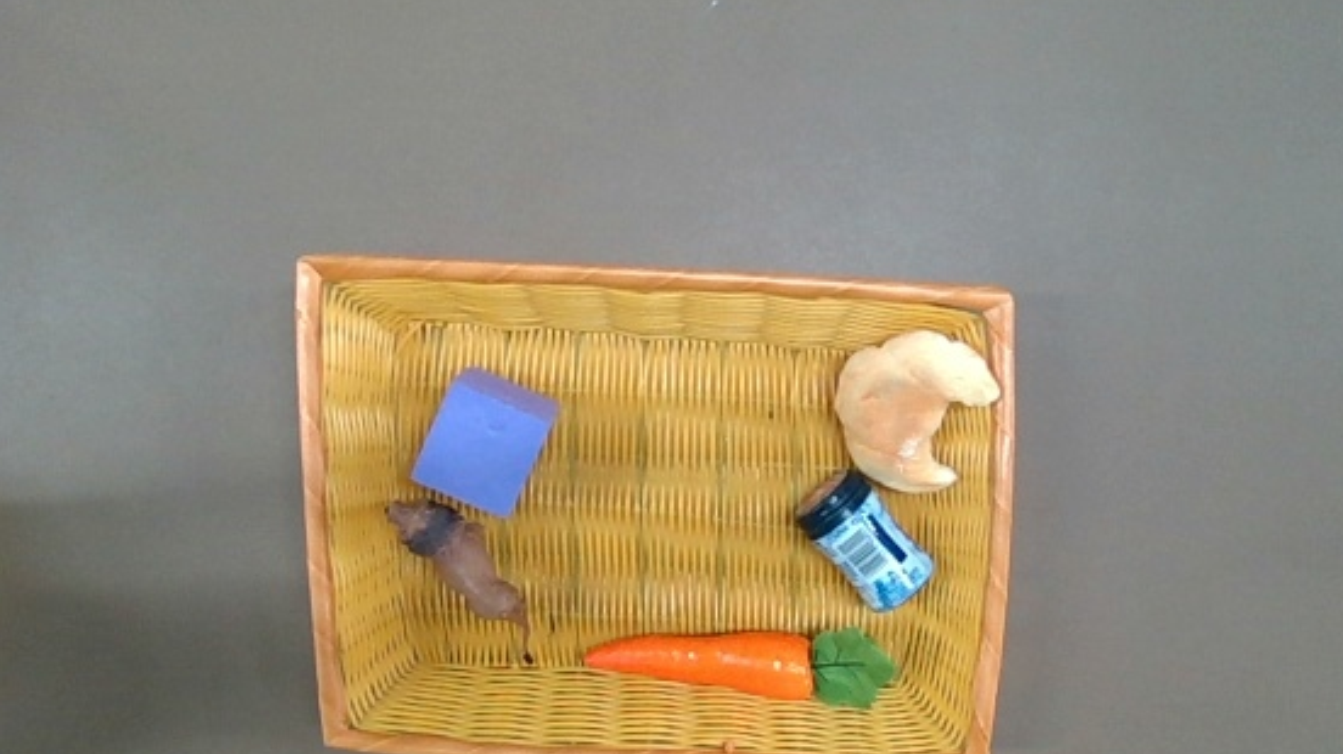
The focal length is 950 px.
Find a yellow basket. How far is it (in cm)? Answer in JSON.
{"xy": [653, 524], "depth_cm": 59.1}
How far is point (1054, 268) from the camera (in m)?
0.57
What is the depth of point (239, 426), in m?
0.58
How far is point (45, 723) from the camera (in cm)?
60.9
